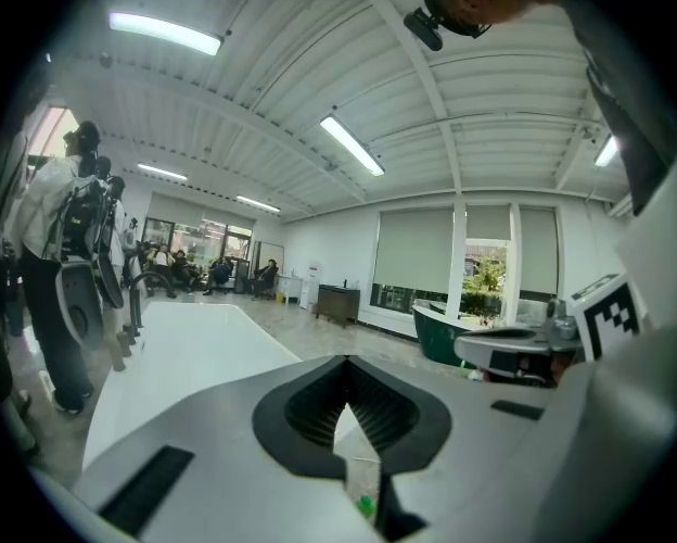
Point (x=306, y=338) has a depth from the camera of 234 centimetres.
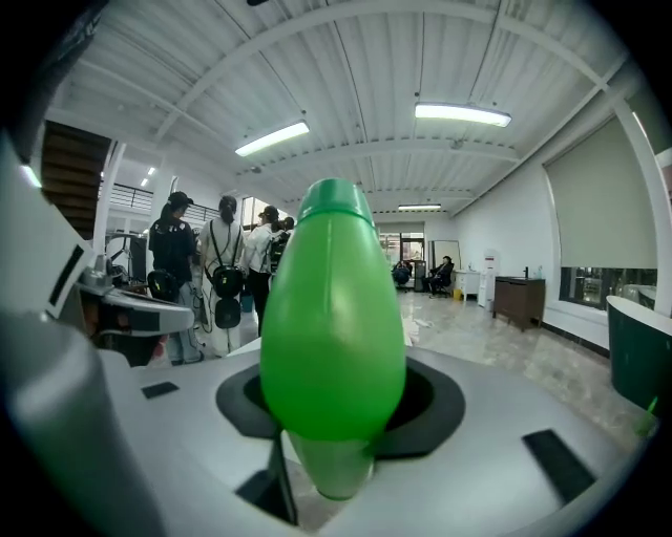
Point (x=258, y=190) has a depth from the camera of 372 centimetres.
